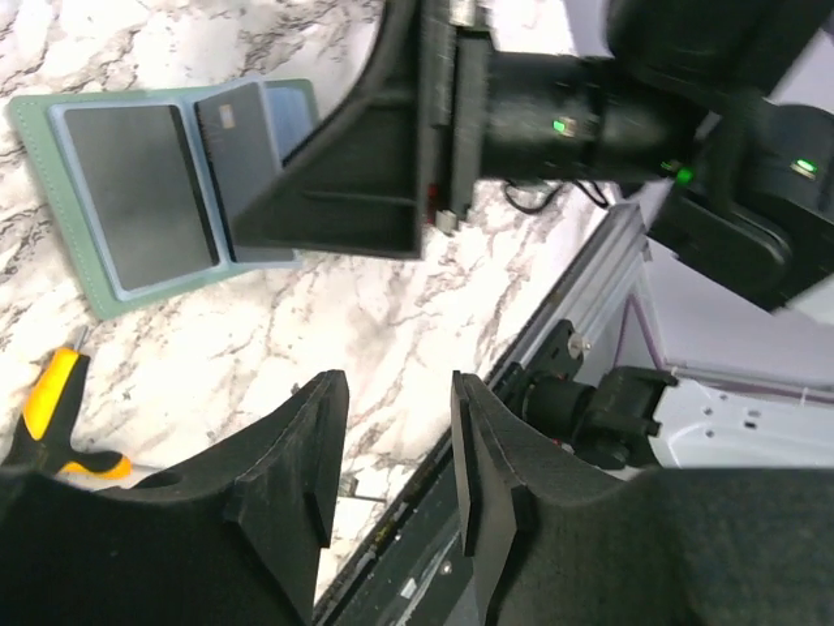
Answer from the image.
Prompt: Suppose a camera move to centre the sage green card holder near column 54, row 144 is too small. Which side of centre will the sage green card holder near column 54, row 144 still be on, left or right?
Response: Left

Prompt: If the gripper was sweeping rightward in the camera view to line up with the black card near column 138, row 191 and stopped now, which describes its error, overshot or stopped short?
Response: Overshot

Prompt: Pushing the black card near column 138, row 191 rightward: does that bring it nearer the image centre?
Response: Yes

